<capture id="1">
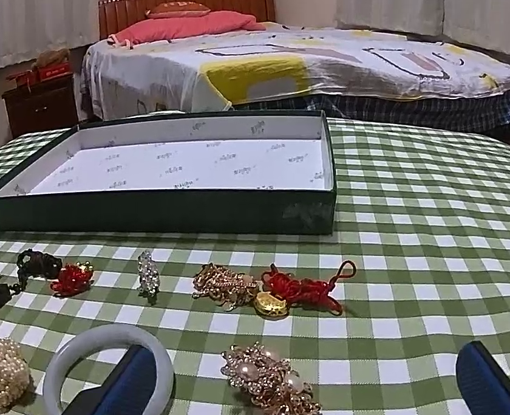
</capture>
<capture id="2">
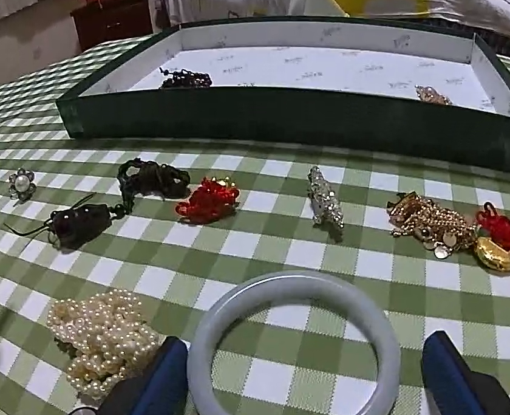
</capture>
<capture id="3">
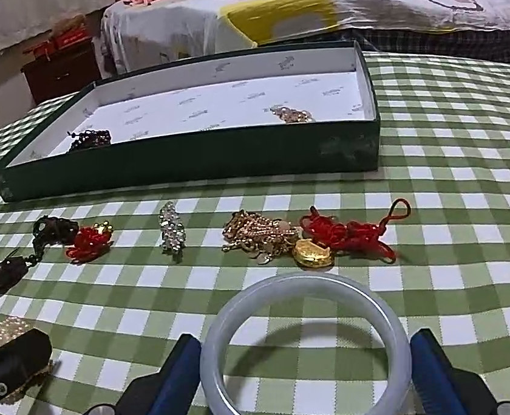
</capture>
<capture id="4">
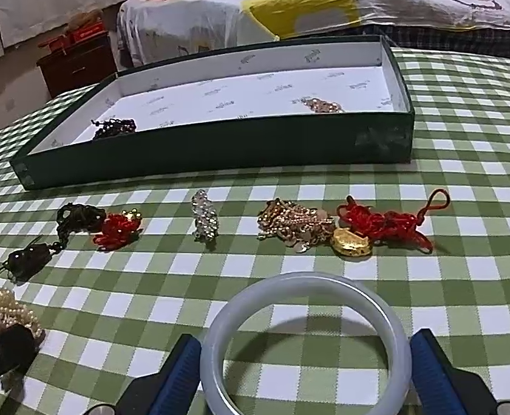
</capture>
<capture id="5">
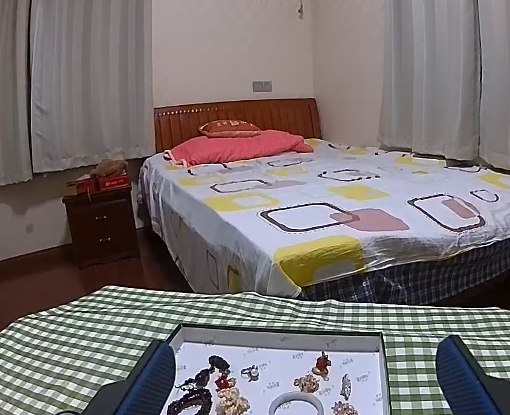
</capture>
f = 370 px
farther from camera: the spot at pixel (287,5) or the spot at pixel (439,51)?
the spot at pixel (287,5)

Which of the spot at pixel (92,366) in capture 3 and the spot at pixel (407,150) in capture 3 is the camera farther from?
the spot at pixel (407,150) in capture 3

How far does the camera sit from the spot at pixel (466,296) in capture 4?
13.6 cm

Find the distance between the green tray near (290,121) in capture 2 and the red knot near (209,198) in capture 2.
7.3 cm

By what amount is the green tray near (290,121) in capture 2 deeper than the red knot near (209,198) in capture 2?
3.9 cm

